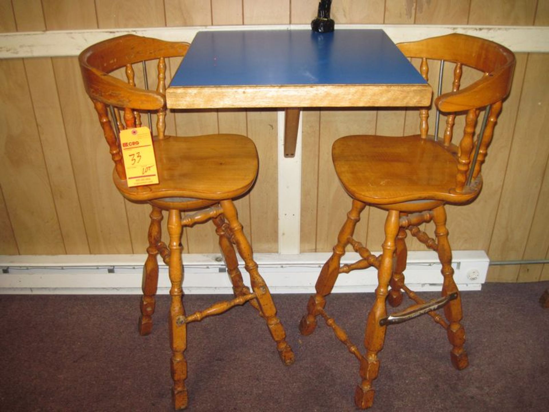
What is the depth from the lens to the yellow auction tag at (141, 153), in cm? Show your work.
Edge pixels: (134, 127), (143, 185)
True span parallel to the image plane ≈ 15.0 cm
Apparent span = √((143 − 134)² + (185 − 127)²) = 59 px
Focal length ≈ 500 px
Distance from the camera = focal length × true span ÷ apparent span = 500 × 15.0 ÷ 59 = 127.1 cm
